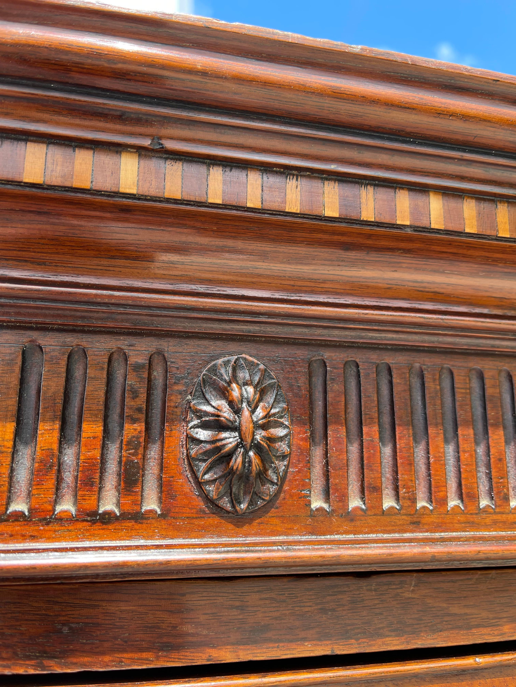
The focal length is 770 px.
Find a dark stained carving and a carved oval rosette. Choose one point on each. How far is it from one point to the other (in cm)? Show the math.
Dark stained carving: at (26, 429), depth ≈ 35.3 cm
Carved oval rosette: at (239, 433), depth ≈ 37.3 cm
Difference in the image plane ≈ 9.7 cm
Depth difference = 37.3 - 35.3 = 2.0 cm
Distance = sqrt(difference in the image plane^2 + depth difference^2) = sqrt(9.7^2 + 2.0^2) = 9.9 cm
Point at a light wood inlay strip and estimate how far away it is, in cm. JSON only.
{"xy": [129, 172], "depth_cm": 35.3}
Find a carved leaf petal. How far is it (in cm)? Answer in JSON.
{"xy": [210, 434], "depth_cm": 37.4}
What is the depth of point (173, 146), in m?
0.355
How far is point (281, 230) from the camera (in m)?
0.379
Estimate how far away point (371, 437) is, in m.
0.403
